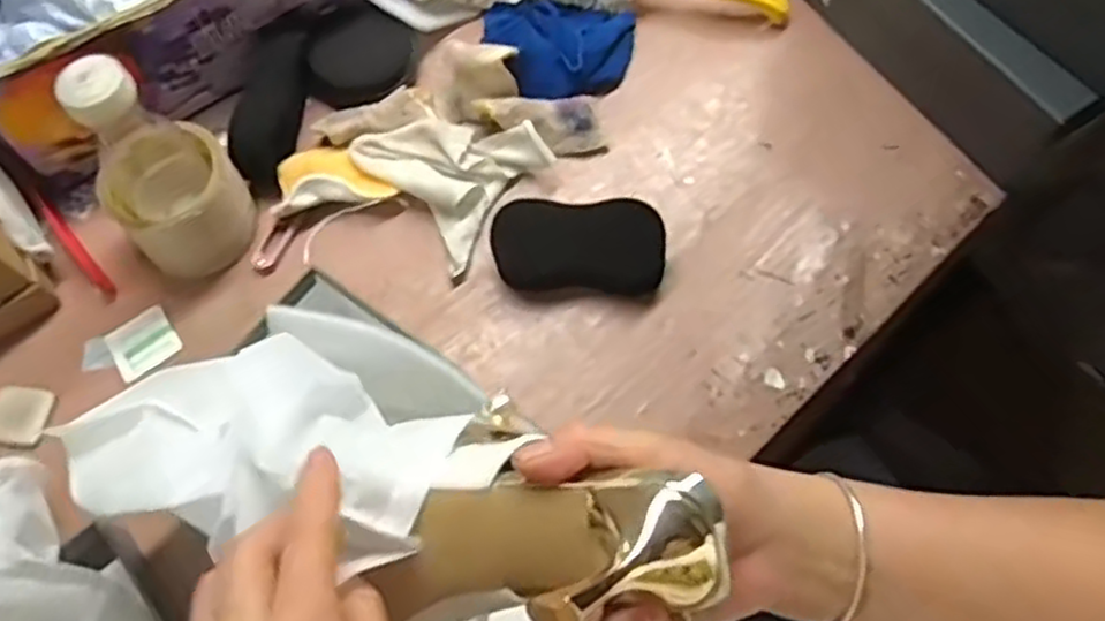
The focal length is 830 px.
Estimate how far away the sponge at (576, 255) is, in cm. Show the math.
Endpoints: (489, 247), (666, 247)
True span: about 13.1 cm
Span in the image = 666 - 489 = 177 px
Depth = focal length * true span / span in the image = 830 * 13.1 / 177 = 61.4 cm
